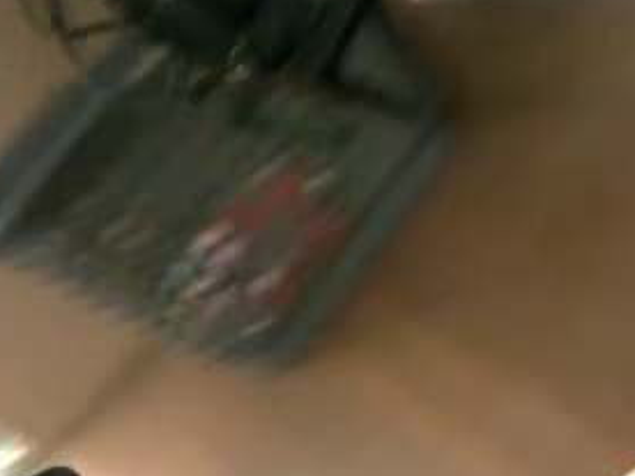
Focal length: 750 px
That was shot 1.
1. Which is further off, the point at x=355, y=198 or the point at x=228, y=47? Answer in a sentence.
Of the point at x=355, y=198 and the point at x=228, y=47, the one farther from the camera is the point at x=355, y=198.
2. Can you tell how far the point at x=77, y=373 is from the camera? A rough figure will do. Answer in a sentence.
The camera is separated from the point at x=77, y=373 by 100 cm.
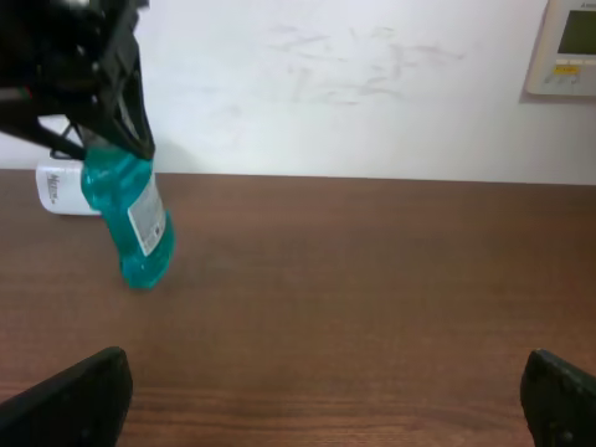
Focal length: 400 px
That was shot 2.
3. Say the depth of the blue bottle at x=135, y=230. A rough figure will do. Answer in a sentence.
The blue bottle at x=135, y=230 sits 35 cm from the camera.
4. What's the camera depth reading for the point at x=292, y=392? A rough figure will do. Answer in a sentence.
The range from the camera to the point at x=292, y=392 is 29 cm.
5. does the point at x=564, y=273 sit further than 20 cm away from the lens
yep
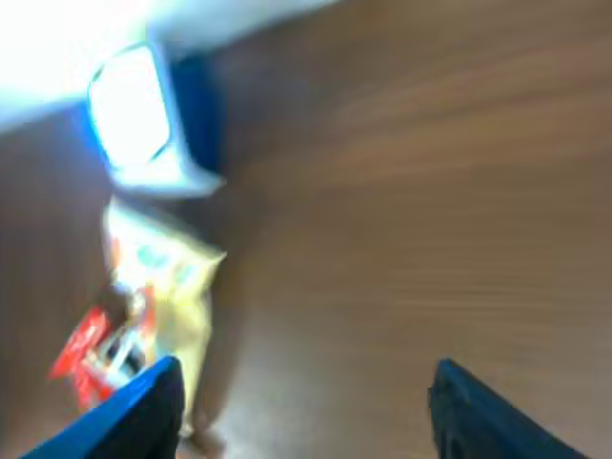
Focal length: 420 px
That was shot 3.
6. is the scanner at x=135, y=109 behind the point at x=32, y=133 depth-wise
nope
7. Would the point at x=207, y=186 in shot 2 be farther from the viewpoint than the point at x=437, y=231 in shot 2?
yep
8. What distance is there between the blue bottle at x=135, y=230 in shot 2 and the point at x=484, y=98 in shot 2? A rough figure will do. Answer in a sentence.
The vector from the blue bottle at x=135, y=230 in shot 2 to the point at x=484, y=98 in shot 2 has a length of 50 cm.
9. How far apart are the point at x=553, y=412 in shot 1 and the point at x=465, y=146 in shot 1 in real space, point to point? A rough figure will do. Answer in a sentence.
From the point at x=553, y=412 in shot 1 to the point at x=465, y=146 in shot 1 it is 34 cm.
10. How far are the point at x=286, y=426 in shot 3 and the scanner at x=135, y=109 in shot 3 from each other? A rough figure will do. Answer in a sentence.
The real-world distance between the point at x=286, y=426 in shot 3 and the scanner at x=135, y=109 in shot 3 is approximately 30 cm.
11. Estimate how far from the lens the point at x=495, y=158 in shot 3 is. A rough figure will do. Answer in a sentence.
Seen from the camera, the point at x=495, y=158 in shot 3 lies at a depth of 27 cm.
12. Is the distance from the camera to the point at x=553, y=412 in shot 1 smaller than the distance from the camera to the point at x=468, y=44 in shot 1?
yep
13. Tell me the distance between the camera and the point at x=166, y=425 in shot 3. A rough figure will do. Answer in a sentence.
The point at x=166, y=425 in shot 3 sits 8 cm from the camera.
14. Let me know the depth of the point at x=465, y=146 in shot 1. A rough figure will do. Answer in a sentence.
The image puts the point at x=465, y=146 in shot 1 at a depth of 73 cm.
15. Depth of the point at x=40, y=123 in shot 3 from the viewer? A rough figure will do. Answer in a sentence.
The point at x=40, y=123 in shot 3 is at a depth of 61 cm.
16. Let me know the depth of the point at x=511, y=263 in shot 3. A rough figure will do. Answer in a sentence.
The point at x=511, y=263 in shot 3 appears at a camera distance of 27 cm.
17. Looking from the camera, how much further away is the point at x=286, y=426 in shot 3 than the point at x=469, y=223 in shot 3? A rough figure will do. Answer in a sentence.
Along the optical axis, the point at x=286, y=426 in shot 3 is offset behind the point at x=469, y=223 in shot 3 by 8 cm.
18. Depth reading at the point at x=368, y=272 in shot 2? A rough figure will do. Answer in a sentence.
Relative to the camera, the point at x=368, y=272 in shot 2 sits at a depth of 42 cm.
